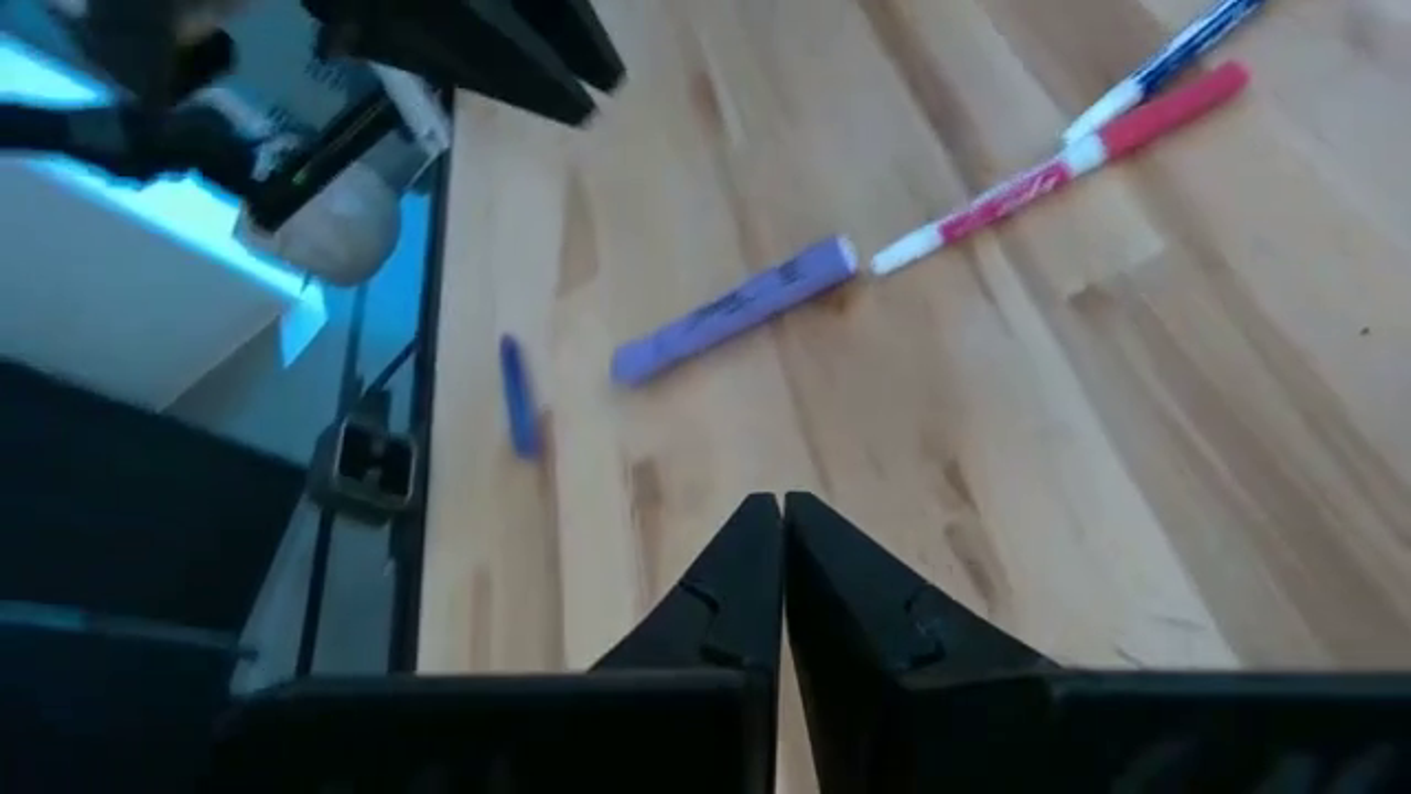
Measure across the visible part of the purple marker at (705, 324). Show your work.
True size ≈ 12.2 cm
Opposite edges: (612, 371), (854, 250)
Apparent size = √((854 - 612)² + (371 - 250)²) = 271 px
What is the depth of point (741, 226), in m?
0.348
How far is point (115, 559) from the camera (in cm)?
179.1
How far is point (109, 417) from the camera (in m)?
1.845
